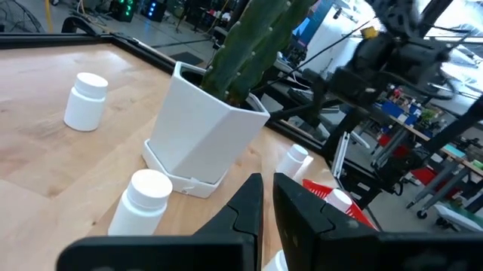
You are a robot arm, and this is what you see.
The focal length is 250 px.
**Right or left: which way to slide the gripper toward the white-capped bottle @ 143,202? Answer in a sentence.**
Aligning the TCP with the white-capped bottle @ 143,202 requires a shift to the left.

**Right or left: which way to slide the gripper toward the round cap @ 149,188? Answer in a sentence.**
Aligning the TCP with the round cap @ 149,188 requires a shift to the left.

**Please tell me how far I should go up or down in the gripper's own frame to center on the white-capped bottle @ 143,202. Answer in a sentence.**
On the wrist cam picture, the white-capped bottle @ 143,202 is away from where the fingers aim, vertically, by 0.065 metres down.

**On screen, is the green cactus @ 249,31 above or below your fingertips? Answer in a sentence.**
The green cactus @ 249,31 appears above the fingertips in the picture.

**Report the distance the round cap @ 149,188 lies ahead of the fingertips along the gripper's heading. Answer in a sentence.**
The approach-axis offset between the TCP and the round cap @ 149,188 is 0.082 metres.

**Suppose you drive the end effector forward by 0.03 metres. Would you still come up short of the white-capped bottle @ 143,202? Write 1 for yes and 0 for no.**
1

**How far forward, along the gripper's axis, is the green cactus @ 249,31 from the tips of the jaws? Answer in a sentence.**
The green cactus @ 249,31 lies ahead of the gripper tips, along the gripper axis, by 0.200 metres.

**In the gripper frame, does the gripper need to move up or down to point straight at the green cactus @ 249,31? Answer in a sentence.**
In the tool frame, the vertical direction toward the green cactus @ 249,31 is up.

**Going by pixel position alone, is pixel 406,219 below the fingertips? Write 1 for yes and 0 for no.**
1.

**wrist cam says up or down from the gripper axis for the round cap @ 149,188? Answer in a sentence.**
Aiming the end effector at the round cap @ 149,188 requires, in the camera image, a move down.

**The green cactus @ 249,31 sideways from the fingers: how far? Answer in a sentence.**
For the fingers to line up with the green cactus @ 249,31, the hand should shift 0.004 metres left.

